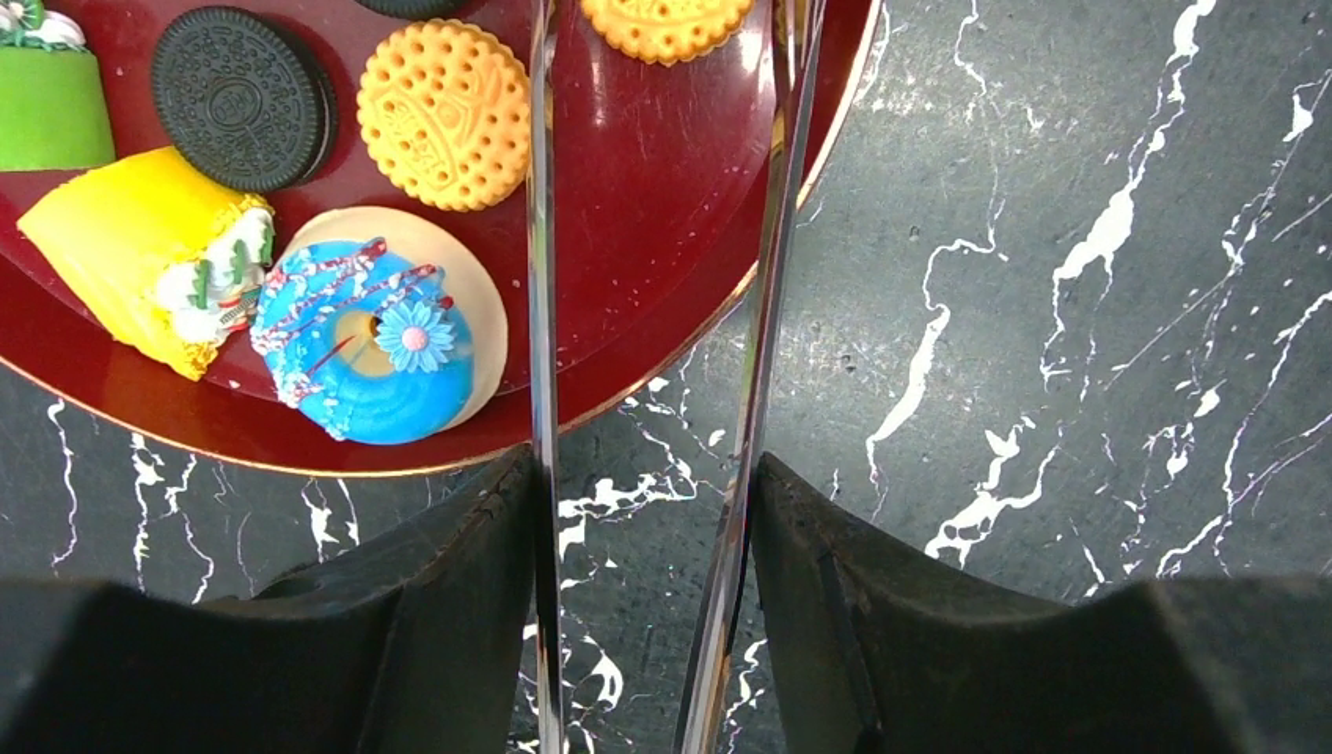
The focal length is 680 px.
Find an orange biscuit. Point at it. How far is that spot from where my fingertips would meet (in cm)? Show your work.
Where the fingertips would meet: pixel (643, 464), depth ≈ 14.9 cm
Orange biscuit: pixel (442, 101), depth ≈ 17.4 cm
Forward = object depth - fingertip depth = 17.4 - 14.9 = 2.5 cm
Right of the fingertips ≈ -5.2 cm
Down from the fingertips ≈ -9.0 cm
Distance = sqrt(forward^2 + right^2 + down^2) = sqrt(2.5^2 + (-5.2)^2 + (-9.0)^2) = 10.7 cm
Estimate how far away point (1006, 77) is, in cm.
17.9
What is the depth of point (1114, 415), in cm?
21.4
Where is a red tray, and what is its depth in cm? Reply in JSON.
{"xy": [663, 129], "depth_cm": 18.5}
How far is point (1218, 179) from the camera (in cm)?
18.5
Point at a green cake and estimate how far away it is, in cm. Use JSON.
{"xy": [52, 101], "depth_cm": 17.4}
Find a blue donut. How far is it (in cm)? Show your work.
Location: (335, 283)
Edges: (252, 341), (472, 341)
Size in the image = 472 - 252 = 220 px
Physical size ≈ 6.1 cm
Depth = focal length * physical size / size in the image = 680 * 6.1 / 220 = 18.9 cm
